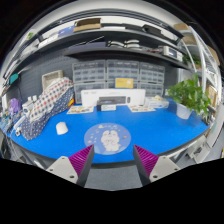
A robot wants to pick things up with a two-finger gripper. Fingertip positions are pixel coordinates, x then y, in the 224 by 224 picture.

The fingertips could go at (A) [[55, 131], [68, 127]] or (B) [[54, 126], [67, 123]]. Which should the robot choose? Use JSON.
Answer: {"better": "A", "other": "slips"}

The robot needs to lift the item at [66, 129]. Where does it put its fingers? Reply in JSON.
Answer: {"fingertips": [[55, 131], [68, 127]]}

